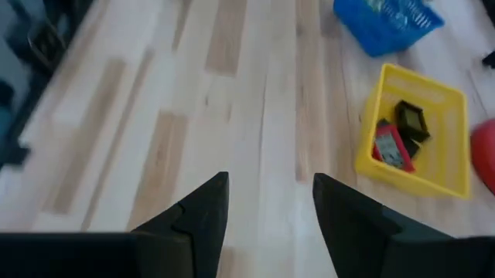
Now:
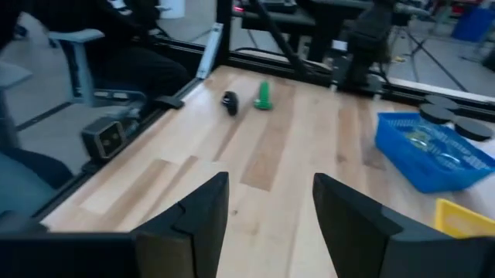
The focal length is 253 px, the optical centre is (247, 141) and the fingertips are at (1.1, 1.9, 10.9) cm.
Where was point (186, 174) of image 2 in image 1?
[148, 71]
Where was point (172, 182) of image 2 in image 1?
[134, 86]
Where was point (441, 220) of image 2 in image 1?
[383, 83]
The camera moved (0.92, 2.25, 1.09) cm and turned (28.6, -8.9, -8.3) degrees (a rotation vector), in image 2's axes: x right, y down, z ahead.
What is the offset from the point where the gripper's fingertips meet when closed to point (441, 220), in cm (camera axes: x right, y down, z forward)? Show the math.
Match in image 1: (383, 83)
Lens distortion: small, but the point shifts too little to triangulate reliably
Depth by eye ≈ 26.6 cm
Right of the camera ≈ 20.7 cm
Down from the camera ≈ 8.5 cm
From the fingertips = (right, down, depth) - fingertips = (20.7, 8.5, 26.6) - (1.1, 1.9, 10.9) = (19.6, 6.6, 15.7) cm
Is that point where the fingertips would close? no
